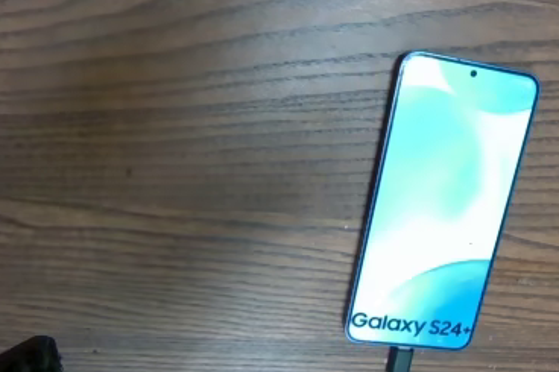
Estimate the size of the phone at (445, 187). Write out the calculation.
True span ≈ 15.6 cm
Opposite edges: (412, 347), (471, 63)
Apparent span = √((471 − 412)² + (347 − 63)²) = 290 px
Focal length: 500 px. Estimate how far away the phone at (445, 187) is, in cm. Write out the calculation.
Distance = focal length × true span ÷ apparent span = 500 × 15.6 ÷ 290 = 26.9 cm
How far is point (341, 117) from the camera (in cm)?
25.0
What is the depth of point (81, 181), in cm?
24.1
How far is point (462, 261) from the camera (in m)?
0.269
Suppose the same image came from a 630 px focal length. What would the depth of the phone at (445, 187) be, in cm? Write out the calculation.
Distance = focal length × true span ÷ apparent span = 630 × 15.6 ÷ 290 = 33.9 cm
